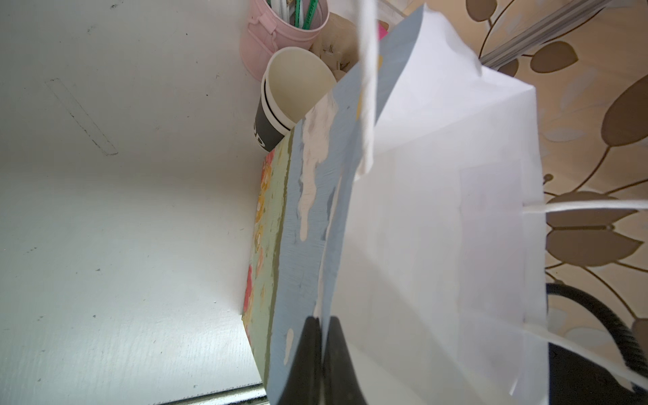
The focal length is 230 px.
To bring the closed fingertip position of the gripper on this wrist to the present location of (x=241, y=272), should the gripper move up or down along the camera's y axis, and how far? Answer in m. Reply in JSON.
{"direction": "down", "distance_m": 0.040}

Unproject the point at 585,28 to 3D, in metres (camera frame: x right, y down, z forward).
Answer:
(0.606, -0.377, 0.521)

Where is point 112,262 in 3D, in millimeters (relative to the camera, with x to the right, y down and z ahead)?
(-231, 61, 247)

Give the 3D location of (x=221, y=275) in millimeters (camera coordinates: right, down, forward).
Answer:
(-133, 90, 296)

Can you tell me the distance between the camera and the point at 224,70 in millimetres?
327

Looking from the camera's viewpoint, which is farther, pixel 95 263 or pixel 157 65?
pixel 157 65

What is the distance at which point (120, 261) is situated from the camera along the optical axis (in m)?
0.251

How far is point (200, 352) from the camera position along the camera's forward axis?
276 millimetres

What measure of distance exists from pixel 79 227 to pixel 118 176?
0.061 m

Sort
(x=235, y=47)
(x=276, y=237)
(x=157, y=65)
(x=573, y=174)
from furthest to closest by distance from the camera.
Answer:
(x=573, y=174) → (x=235, y=47) → (x=157, y=65) → (x=276, y=237)

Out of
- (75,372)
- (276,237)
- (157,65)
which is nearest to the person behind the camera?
(276,237)

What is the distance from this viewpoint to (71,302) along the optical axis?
22.9cm

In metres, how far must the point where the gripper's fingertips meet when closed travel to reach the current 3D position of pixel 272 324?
0.077

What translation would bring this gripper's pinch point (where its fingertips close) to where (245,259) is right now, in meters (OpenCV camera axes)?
(-0.107, 0.023, 0.217)

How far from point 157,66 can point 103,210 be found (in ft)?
0.585

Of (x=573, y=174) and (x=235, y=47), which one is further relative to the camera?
(x=573, y=174)

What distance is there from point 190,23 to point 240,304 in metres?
0.368

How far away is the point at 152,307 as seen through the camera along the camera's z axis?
0.259m

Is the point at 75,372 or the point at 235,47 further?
the point at 235,47

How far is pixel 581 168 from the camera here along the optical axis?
19.74 inches

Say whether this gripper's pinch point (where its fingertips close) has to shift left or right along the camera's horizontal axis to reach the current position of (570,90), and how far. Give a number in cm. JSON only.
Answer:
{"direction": "right", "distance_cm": 58.2}

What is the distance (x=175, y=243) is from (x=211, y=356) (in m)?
0.139

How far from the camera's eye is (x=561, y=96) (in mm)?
544

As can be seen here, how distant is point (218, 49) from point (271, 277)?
32.1 centimetres

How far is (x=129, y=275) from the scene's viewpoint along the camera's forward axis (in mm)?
253

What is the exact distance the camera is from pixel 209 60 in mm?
319

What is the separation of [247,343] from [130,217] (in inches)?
8.05
